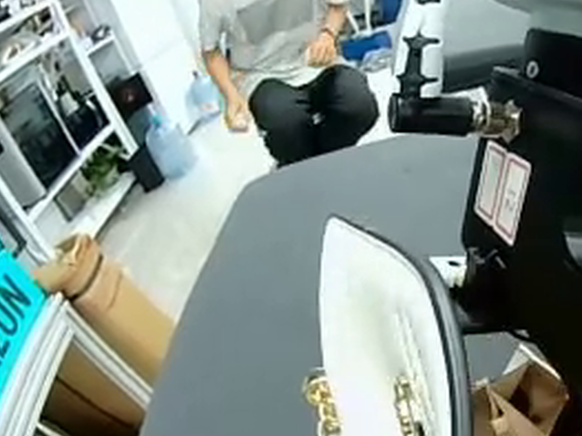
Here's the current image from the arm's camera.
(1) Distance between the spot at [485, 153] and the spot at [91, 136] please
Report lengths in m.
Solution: 3.8 metres
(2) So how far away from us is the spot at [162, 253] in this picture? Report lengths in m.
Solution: 2.8 metres
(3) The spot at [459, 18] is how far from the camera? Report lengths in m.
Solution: 1.2 metres
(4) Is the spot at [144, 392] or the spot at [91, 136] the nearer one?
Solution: The spot at [144, 392]
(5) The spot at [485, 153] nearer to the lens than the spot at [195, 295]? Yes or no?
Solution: Yes
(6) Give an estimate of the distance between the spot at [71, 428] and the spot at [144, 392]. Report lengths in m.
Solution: 0.6 metres
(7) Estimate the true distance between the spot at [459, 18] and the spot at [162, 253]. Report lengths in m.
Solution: 2.1 metres
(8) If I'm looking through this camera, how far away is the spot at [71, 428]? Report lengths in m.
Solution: 1.4 metres
